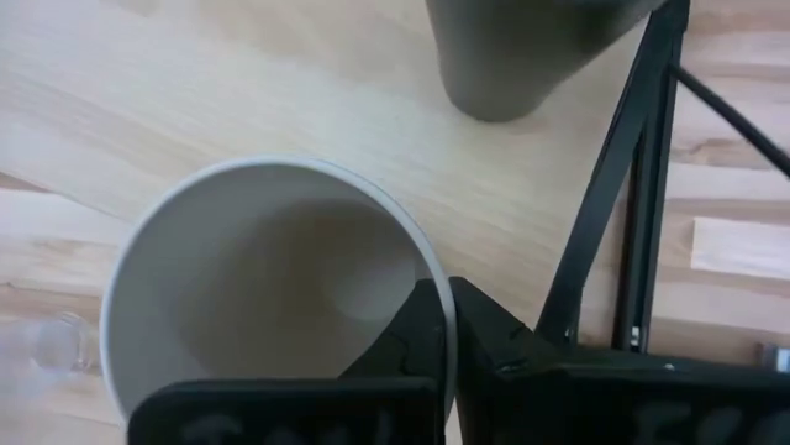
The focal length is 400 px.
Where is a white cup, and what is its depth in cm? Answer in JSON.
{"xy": [275, 257], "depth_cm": 15.1}
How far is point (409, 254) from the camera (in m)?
0.17
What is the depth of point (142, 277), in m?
0.10
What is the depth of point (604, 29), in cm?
9.8
